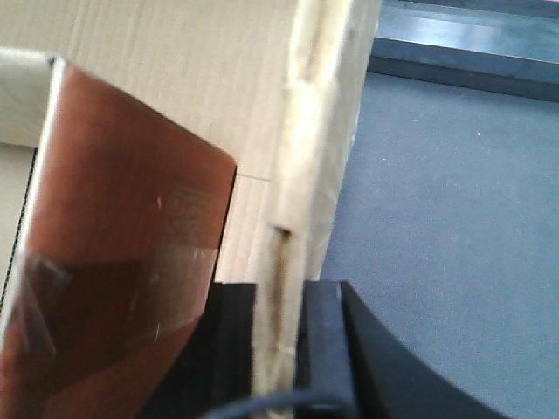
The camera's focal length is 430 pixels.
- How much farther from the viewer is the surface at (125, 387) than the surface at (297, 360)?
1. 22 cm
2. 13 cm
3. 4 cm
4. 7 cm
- 4. 7 cm
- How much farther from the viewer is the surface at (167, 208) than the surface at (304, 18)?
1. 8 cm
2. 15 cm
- 1. 8 cm
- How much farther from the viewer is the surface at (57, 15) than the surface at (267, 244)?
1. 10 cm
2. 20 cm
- 2. 20 cm
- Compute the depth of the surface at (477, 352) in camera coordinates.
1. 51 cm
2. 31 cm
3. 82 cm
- 1. 51 cm
